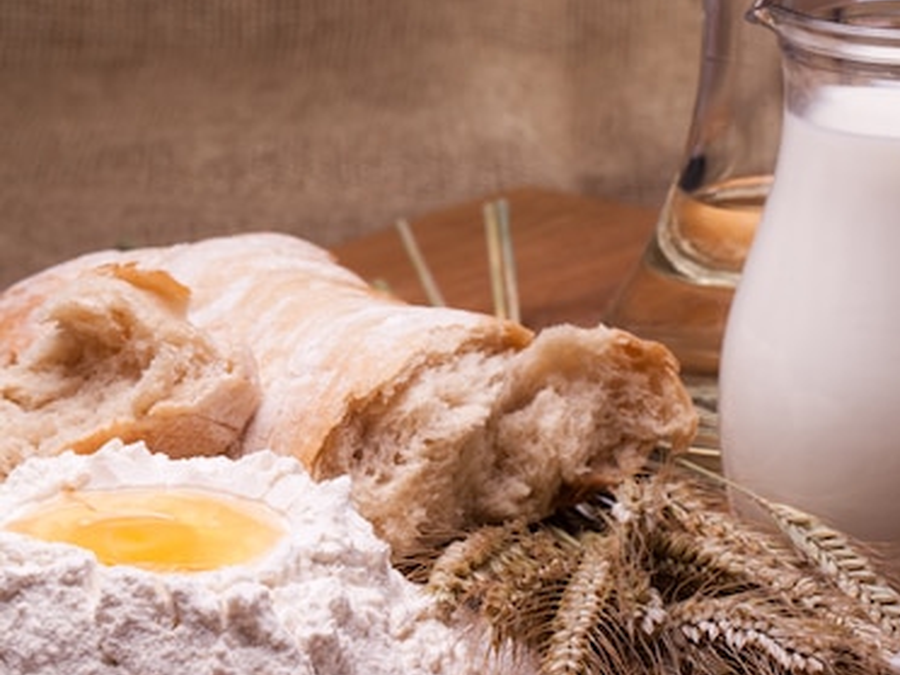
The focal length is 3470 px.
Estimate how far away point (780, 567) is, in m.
0.837
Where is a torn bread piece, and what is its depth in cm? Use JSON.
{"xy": [427, 390], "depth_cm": 90.0}
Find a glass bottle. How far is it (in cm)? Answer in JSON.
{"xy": [734, 85], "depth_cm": 98.3}
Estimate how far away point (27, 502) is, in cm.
83.6
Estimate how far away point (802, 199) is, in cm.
88.3
